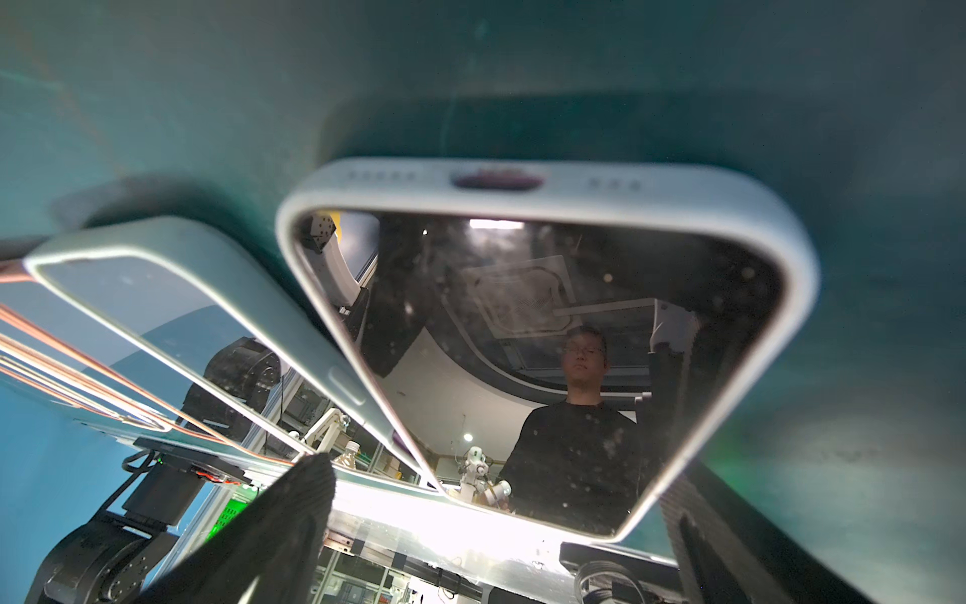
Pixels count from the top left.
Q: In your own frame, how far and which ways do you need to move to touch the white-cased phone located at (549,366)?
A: Should be 10 mm to the right, 41 mm up and 2 mm back.
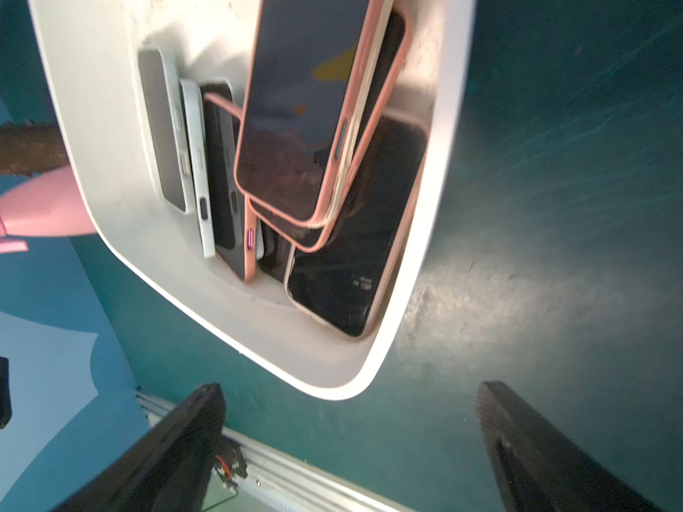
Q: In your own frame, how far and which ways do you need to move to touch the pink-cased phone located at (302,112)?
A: Should be 29 mm to the left, 78 mm up and 111 mm forward.
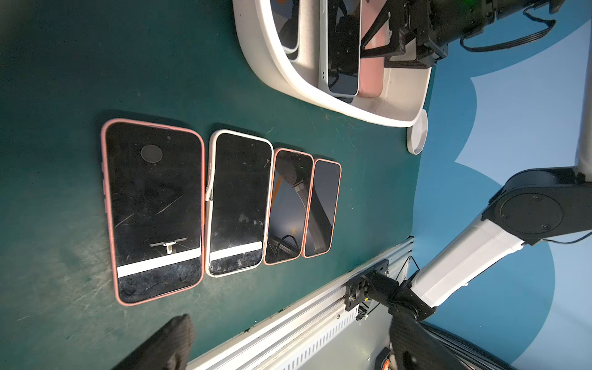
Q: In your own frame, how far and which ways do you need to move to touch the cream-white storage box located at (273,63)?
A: Should be 16 mm to the left, 102 mm up and 131 mm forward.
